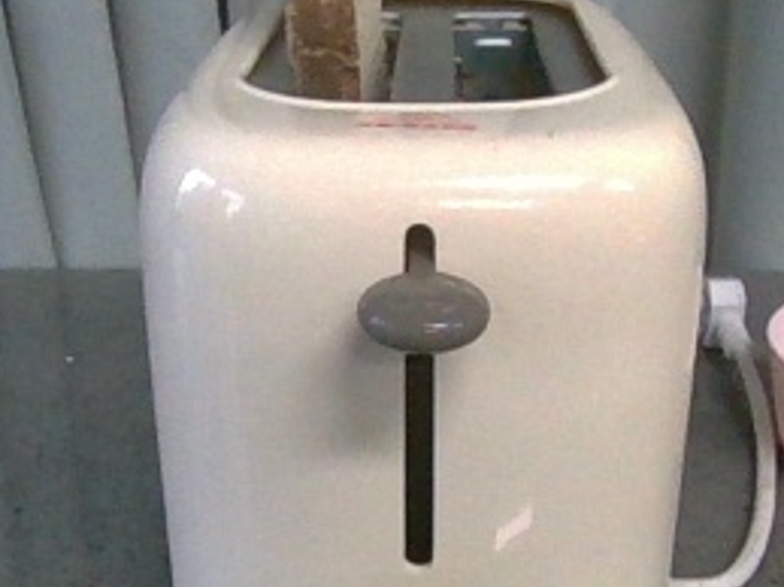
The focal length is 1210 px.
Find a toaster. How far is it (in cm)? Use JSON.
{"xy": [425, 298], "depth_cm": 22.0}
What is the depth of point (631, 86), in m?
0.275
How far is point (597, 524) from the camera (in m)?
0.270
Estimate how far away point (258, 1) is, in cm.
56.0
